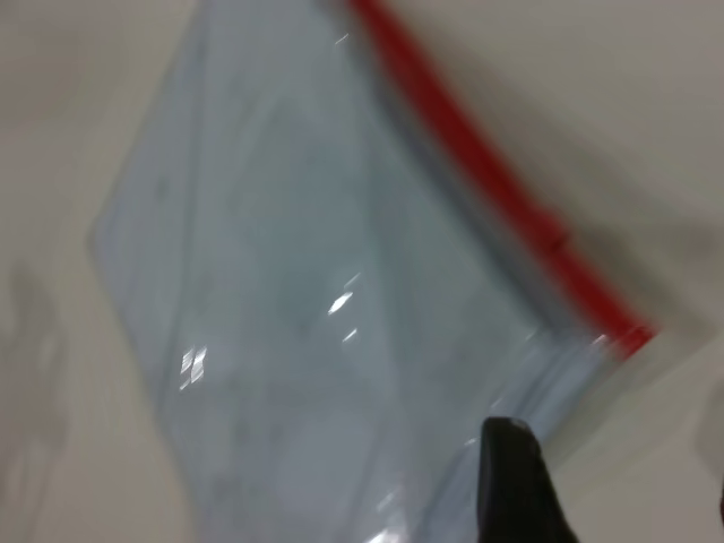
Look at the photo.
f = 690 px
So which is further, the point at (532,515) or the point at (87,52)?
point at (87,52)
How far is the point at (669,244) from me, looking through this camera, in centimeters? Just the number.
20.2
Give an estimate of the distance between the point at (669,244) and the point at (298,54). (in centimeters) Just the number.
19.2
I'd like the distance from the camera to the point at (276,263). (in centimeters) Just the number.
32.1
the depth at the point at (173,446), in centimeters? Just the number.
37.1
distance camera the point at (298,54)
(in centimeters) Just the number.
32.1
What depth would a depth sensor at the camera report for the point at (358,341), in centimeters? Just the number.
28.1
